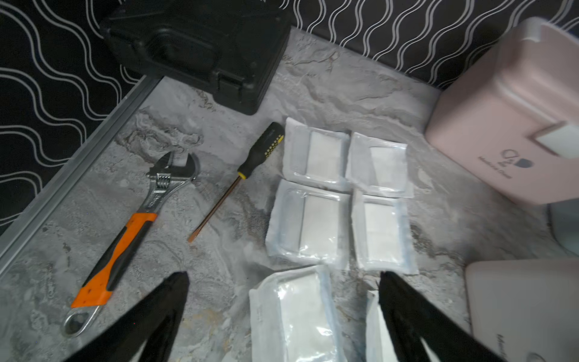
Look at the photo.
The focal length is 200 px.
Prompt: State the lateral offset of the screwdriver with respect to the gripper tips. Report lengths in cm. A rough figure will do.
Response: left by 2

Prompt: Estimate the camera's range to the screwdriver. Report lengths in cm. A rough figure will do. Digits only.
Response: 29

